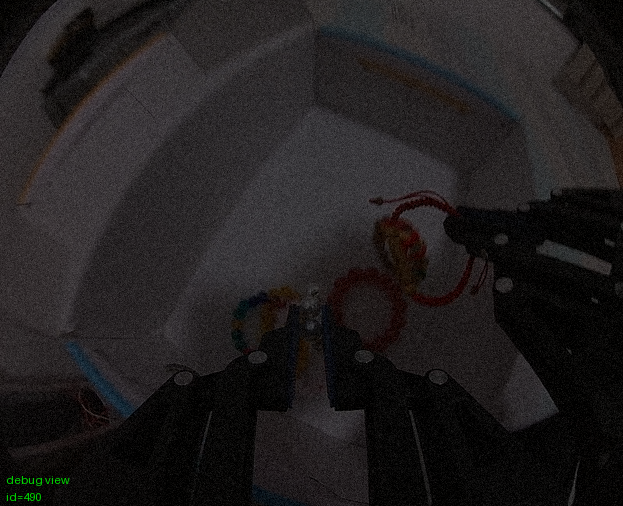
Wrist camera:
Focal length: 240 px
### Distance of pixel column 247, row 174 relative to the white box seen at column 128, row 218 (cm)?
13.1

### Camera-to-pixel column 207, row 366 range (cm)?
18.9

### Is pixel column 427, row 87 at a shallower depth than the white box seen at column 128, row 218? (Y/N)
N.

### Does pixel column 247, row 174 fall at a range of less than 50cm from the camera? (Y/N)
Y.

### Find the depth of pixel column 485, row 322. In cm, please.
12.5

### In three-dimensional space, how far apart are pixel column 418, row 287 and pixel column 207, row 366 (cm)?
21.1

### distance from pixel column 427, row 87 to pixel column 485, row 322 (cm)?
21.8

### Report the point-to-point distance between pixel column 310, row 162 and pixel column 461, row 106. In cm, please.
17.7

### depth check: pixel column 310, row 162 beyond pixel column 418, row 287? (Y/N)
Y.

